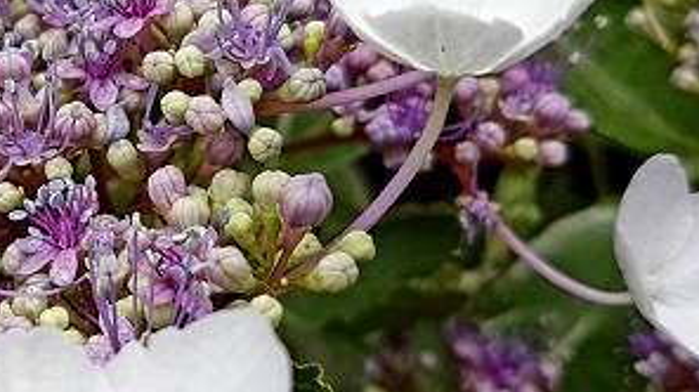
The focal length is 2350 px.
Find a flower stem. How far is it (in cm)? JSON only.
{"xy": [350, 95], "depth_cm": 18.7}
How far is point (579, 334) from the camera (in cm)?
24.3
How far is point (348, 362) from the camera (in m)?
0.260
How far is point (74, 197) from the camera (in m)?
0.180
